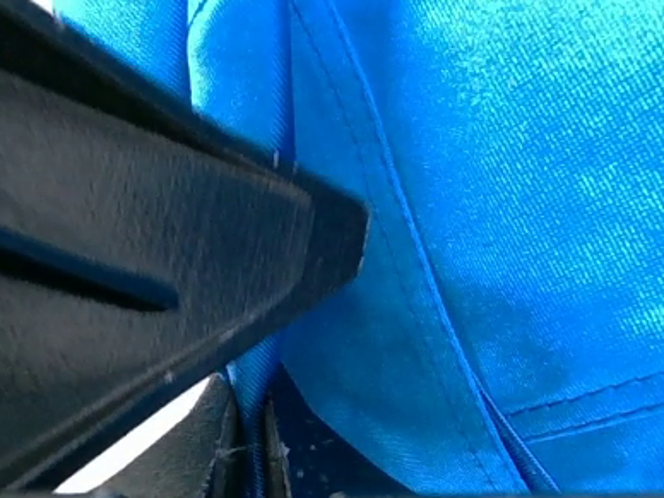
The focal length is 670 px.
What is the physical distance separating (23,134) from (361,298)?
0.07 m

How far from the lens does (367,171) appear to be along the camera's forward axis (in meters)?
0.11

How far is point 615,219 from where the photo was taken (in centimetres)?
10.7

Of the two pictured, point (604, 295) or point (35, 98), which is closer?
point (35, 98)

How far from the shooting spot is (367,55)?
0.11 meters

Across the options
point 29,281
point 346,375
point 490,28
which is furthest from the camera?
point 346,375

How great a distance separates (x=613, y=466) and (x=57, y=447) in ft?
0.31

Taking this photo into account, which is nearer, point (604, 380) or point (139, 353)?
point (139, 353)

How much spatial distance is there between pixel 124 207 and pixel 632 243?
78 millimetres

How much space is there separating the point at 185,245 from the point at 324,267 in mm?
20

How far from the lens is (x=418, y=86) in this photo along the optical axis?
0.11 metres

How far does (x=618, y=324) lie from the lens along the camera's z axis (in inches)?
4.43

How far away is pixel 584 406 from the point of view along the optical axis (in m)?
0.12

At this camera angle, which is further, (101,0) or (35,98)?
(101,0)

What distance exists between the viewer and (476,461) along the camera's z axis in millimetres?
126

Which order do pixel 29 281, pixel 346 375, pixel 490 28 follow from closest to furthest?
pixel 29 281 → pixel 490 28 → pixel 346 375

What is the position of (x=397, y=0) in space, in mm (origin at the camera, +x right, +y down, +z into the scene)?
(10, -38, 105)

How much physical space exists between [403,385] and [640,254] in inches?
1.84

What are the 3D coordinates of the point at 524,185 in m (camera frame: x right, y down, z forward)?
(0.030, -0.010, 0.108)

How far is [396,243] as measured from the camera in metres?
0.12

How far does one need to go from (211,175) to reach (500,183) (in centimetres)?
5.0

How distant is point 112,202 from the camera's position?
0.07 m

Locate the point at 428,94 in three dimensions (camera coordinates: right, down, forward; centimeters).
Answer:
(1.5, -2.4, 10.8)
